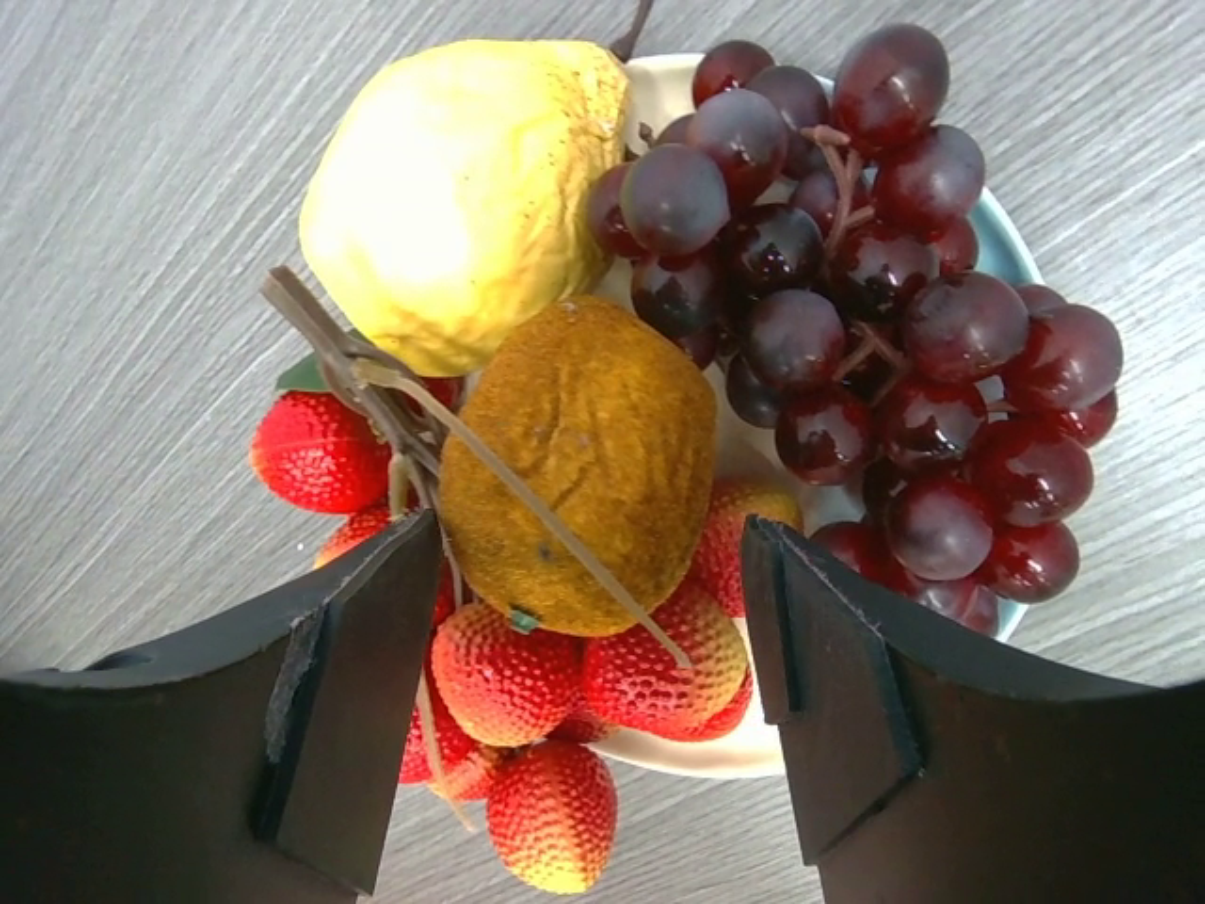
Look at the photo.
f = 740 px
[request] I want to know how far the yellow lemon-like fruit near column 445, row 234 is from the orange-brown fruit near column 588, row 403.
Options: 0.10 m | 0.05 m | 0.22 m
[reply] 0.05 m
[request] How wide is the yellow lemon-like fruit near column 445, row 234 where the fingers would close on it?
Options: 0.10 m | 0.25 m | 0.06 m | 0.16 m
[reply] 0.06 m
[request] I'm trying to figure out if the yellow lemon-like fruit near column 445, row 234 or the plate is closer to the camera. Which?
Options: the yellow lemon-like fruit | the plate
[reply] the yellow lemon-like fruit
